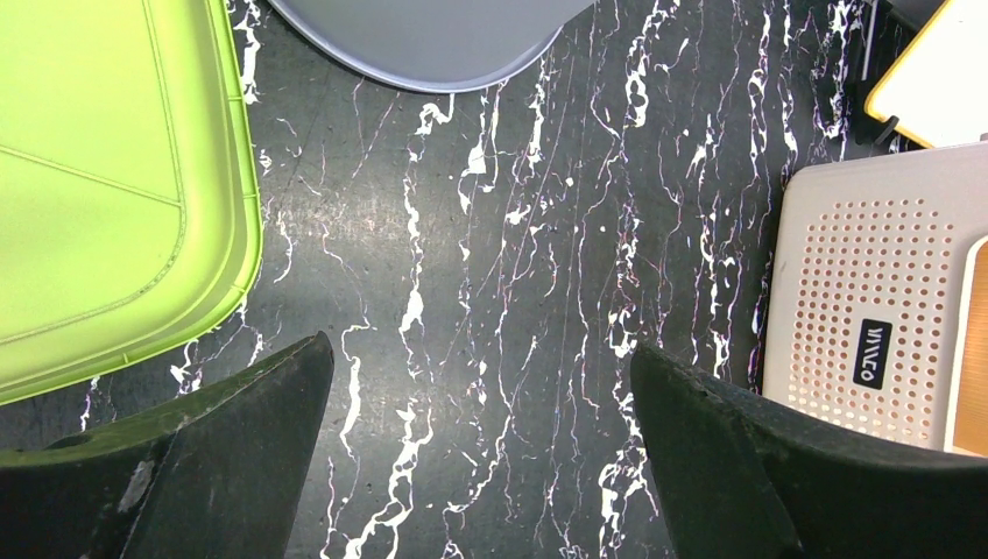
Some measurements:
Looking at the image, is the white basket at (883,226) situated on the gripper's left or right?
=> right
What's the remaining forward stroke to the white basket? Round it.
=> 0.23 meters
